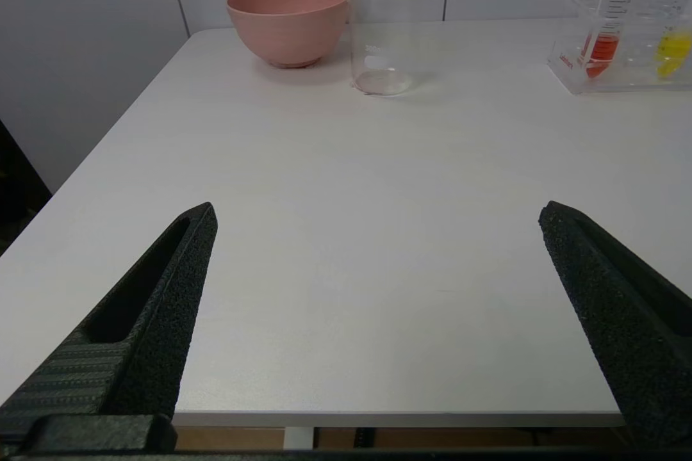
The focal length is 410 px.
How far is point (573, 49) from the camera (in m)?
0.47
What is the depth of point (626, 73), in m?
0.43
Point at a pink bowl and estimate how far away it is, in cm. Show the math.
Position in the image: (289, 29)
Opposite edges: (238, 33), (341, 33)
Apparent size = 341 - 238 = 103 px
True size: about 12.4 cm
Depth = focal length * true size / apparent size = 410 * 12.4 / 103 = 49.4 cm
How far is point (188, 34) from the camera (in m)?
0.66
